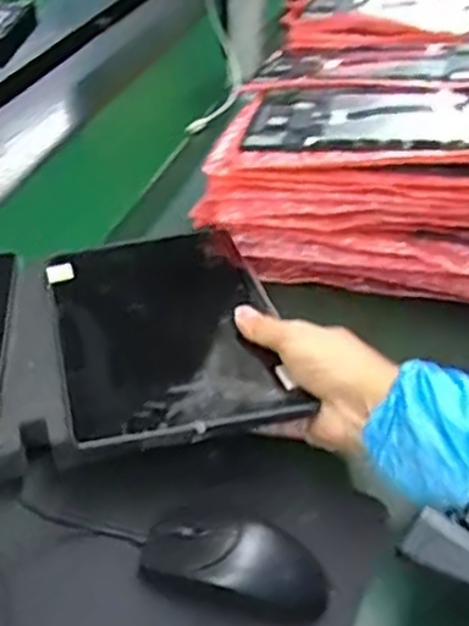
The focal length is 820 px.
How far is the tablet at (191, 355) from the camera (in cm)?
63.9
